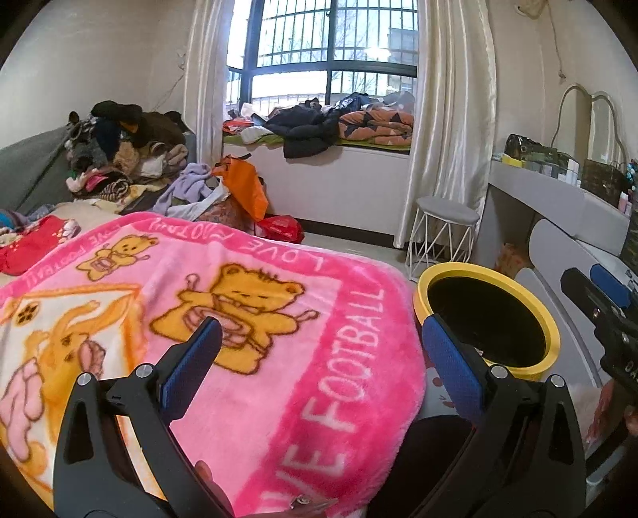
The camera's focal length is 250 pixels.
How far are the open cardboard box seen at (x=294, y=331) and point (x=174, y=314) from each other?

I can't answer that: there isn't an open cardboard box in the photo.

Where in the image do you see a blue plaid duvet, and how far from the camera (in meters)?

There isn't a blue plaid duvet in this view.

What's the distance to point (x=272, y=282) from the camera position?

0.39 meters, roughly.

Camera-to-point (x=195, y=84) range?

The camera is 1.36 meters from point (x=195, y=84).

Locate a pink blanket and estimate the distance from the camera (meters).

(x=279, y=319), 0.31 meters

